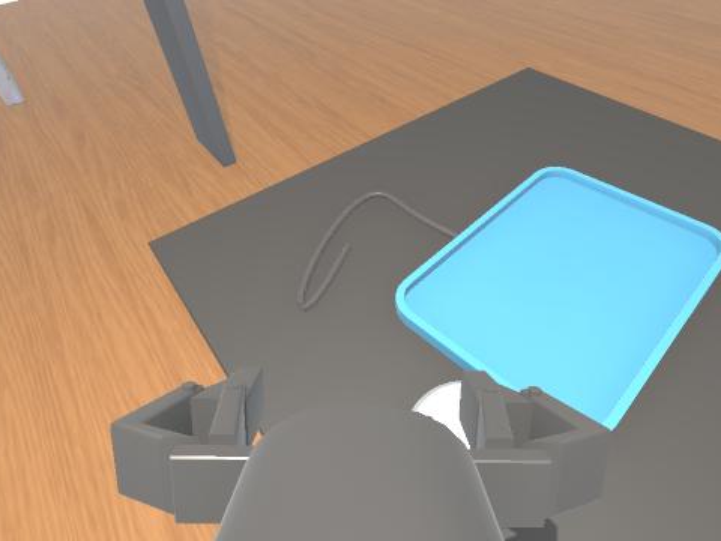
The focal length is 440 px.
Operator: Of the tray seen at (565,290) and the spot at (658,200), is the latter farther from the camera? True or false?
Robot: True.
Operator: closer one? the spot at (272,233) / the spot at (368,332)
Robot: The closer one is the spot at (368,332).
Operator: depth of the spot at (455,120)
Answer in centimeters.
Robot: Maybe 58.9 centimeters.
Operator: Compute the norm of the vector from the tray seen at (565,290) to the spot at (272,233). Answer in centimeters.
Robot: About 28.7 centimeters, straight-line.
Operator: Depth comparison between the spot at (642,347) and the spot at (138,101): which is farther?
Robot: The spot at (138,101), by depth.
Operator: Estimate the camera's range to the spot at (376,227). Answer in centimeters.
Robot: Around 45.8 centimeters.
